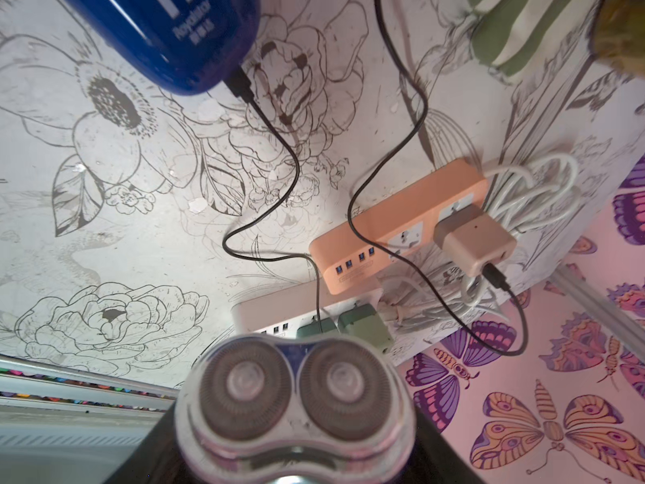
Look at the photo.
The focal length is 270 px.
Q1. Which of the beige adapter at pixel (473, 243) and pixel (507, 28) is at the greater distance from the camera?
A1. The beige adapter at pixel (473, 243)

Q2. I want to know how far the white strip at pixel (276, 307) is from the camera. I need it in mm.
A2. About 260mm

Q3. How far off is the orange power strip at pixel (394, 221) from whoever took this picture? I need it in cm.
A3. About 23.6cm

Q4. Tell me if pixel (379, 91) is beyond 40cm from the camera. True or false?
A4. False

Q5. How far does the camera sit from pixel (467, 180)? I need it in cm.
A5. About 24.3cm

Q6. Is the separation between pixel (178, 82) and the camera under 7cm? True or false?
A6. False

